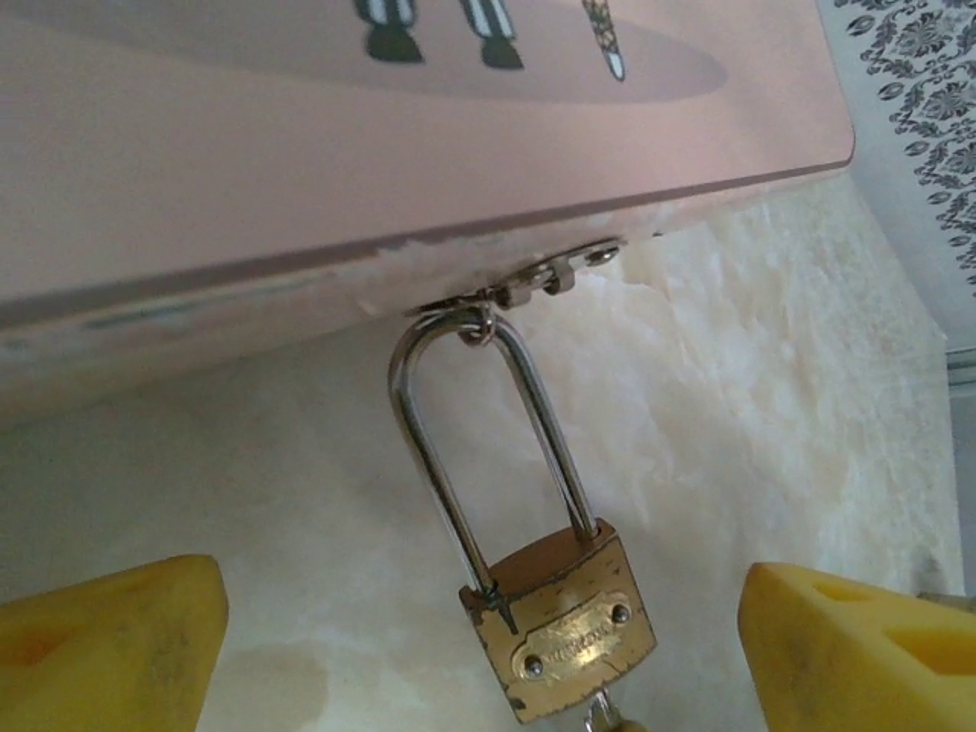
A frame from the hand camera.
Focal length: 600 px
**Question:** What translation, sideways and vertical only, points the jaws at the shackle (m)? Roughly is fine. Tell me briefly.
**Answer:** 0.00 metres left and 0.03 metres up.

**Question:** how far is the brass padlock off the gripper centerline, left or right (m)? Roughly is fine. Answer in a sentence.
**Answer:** It's 0.01 metres right.

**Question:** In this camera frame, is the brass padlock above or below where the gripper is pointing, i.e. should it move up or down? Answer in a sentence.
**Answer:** The answer is down.

